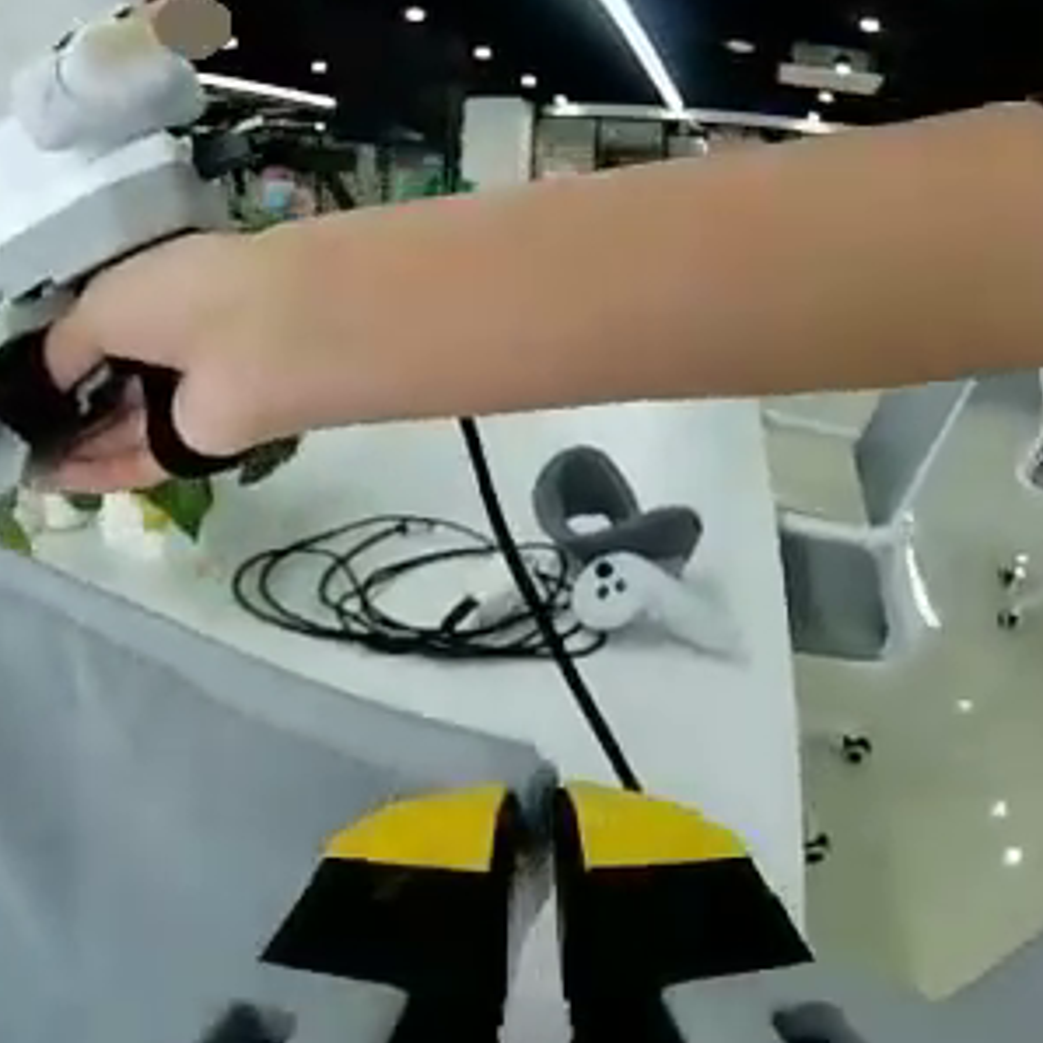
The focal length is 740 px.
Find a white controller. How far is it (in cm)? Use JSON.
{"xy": [617, 593], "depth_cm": 55.7}
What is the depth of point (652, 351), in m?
0.16
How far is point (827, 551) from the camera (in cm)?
103.7
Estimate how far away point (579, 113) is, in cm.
567.3
